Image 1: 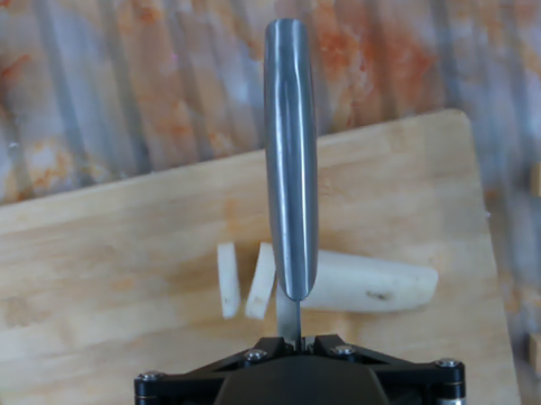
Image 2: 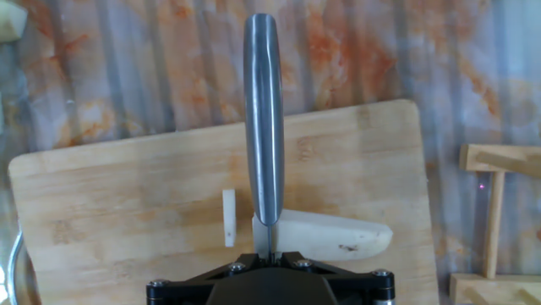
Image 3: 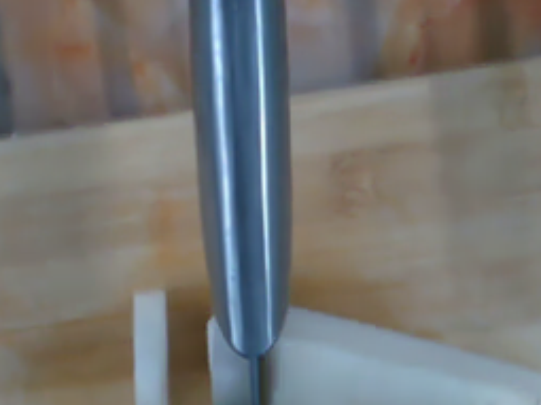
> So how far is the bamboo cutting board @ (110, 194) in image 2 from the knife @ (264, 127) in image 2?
20.5 centimeters
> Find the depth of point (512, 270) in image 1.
32.2 centimeters
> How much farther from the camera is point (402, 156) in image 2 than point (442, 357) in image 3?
4.8 centimeters
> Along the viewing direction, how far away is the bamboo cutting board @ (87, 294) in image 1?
33.3 centimeters
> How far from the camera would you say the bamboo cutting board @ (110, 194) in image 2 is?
31.5 centimeters
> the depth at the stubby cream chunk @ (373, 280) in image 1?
28.5 centimeters
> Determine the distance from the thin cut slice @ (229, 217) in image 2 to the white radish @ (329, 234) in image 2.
8.0 centimeters
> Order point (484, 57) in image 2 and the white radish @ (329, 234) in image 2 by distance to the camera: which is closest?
The white radish @ (329, 234) in image 2
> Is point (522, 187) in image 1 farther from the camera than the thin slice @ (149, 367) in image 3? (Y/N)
Y
